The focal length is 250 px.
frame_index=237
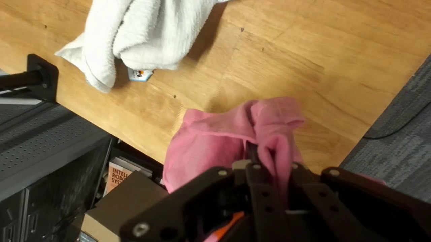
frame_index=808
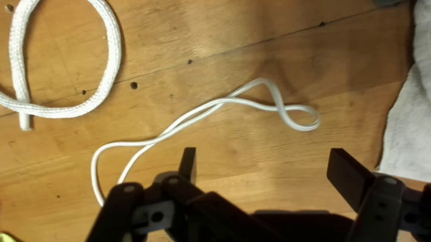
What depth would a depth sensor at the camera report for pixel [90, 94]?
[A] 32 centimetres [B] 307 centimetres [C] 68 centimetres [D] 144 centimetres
[A] 32 centimetres
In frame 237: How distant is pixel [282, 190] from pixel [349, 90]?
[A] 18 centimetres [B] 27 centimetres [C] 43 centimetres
[B] 27 centimetres
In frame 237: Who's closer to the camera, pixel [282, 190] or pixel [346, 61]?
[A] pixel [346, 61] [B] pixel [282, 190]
[B] pixel [282, 190]
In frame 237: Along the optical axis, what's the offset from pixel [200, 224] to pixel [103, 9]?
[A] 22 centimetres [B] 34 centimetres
[A] 22 centimetres
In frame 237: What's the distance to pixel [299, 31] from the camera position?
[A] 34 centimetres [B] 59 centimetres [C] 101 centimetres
[A] 34 centimetres
